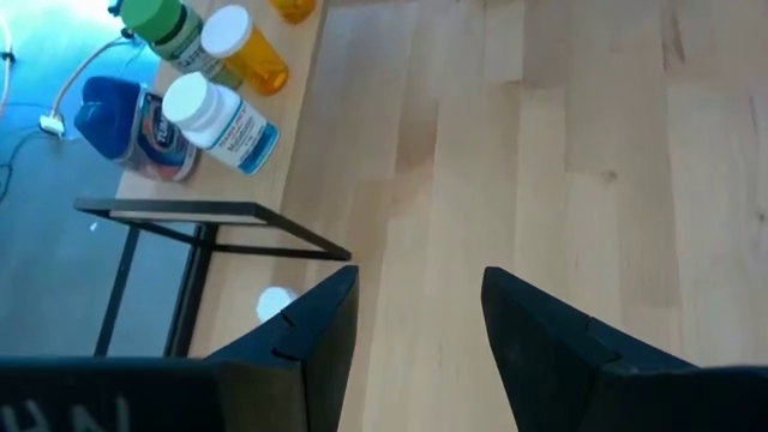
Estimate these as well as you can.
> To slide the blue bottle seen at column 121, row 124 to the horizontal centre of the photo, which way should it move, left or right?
Right.
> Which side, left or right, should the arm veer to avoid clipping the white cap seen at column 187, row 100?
Right.
